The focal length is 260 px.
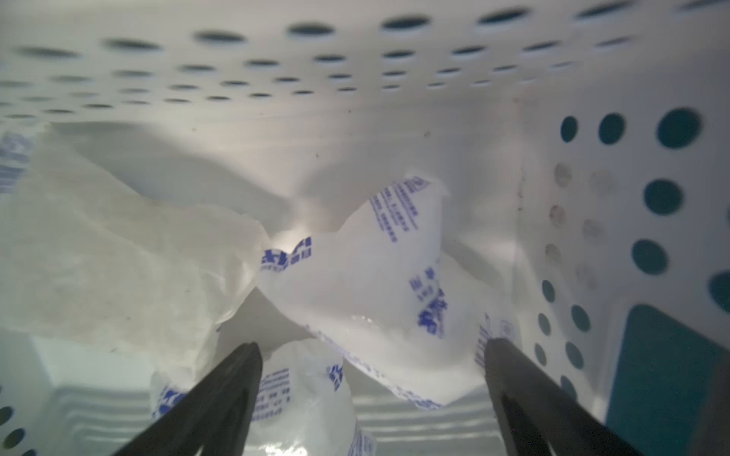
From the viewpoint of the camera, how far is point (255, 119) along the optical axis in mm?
108

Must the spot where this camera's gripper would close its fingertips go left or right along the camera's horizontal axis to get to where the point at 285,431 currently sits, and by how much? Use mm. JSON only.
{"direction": "left", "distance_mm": 36}

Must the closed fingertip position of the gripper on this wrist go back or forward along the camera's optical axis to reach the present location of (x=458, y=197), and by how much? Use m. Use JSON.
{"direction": "forward", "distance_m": 0.021}

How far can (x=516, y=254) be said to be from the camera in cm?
12.0

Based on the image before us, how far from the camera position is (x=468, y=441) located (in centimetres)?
15.5

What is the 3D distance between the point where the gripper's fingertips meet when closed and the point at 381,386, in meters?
0.065

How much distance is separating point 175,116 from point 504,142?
0.136 m

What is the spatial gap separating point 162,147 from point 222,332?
0.305 feet

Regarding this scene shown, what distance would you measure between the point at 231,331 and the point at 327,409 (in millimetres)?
69

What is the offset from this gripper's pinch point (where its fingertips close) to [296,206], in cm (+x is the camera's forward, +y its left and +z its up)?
(2.6, 3.7, 5.6)

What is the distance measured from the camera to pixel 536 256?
0.363ft

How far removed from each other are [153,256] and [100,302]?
24 millimetres

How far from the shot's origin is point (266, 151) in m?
0.113

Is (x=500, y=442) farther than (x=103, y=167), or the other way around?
(x=500, y=442)

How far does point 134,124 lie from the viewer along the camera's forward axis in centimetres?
11.0

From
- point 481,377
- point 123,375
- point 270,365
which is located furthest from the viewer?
point 123,375

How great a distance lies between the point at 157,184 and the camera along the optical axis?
120mm

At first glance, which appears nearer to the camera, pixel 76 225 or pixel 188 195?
pixel 76 225

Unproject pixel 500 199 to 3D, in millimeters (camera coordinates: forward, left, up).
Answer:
(114, -61, 8)

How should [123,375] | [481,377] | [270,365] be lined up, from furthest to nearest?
1. [123,375]
2. [270,365]
3. [481,377]

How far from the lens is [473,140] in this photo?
0.108m

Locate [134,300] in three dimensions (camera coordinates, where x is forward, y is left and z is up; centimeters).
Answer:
(9.9, 8.9, -3.0)

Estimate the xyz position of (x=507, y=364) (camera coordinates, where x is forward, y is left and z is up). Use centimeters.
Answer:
(8.0, -4.5, -4.3)

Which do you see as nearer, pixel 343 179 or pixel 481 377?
pixel 481 377

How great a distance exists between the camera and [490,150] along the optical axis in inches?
4.28

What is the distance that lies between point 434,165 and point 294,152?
0.062m

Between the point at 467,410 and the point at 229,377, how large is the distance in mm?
138
